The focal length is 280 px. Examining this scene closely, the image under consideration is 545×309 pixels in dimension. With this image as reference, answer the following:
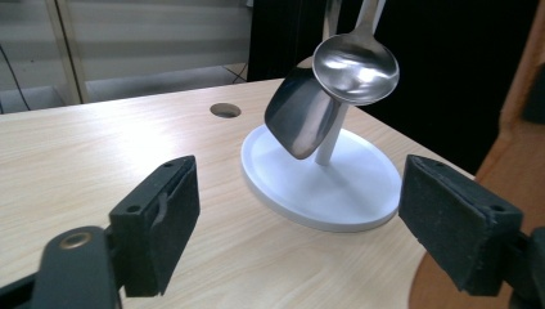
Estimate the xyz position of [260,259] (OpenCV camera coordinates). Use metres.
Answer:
(-0.011, 0.092, 0.245)

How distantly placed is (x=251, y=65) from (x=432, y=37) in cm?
85.2

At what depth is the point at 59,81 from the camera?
3.987ft

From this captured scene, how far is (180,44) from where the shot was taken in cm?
149.0

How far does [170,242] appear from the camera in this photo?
2.90 inches

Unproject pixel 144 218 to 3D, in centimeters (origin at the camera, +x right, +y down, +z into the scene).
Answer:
(-2.9, 1.4, 6.2)

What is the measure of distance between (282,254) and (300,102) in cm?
14.3

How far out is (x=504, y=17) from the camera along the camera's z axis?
638mm

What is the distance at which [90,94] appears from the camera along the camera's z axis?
1.664 m

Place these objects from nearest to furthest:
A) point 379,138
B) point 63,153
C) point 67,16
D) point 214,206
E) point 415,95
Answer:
point 214,206 → point 63,153 → point 379,138 → point 415,95 → point 67,16

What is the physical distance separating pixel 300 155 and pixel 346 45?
11.2 centimetres

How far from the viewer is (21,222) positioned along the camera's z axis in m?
0.235

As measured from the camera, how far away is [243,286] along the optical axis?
0.223m

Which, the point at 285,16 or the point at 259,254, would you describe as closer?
the point at 259,254

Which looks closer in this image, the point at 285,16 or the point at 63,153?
the point at 63,153

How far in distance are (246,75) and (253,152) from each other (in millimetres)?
1927

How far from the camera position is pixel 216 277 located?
0.226 metres

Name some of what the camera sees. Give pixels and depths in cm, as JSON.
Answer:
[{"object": "steel turner", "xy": [298, 119], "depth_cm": 27.4}, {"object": "steel spoon", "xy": [356, 61], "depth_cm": 22.3}]
